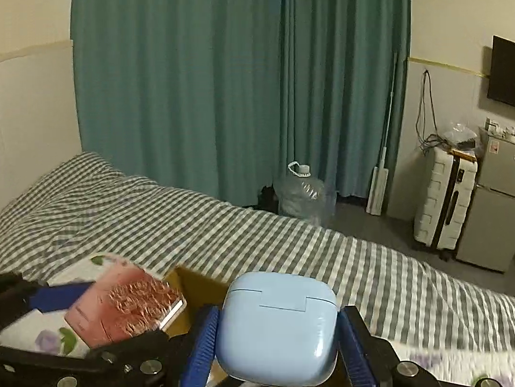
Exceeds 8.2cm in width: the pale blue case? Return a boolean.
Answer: False
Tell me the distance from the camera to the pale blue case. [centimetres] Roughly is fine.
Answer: 10cm.
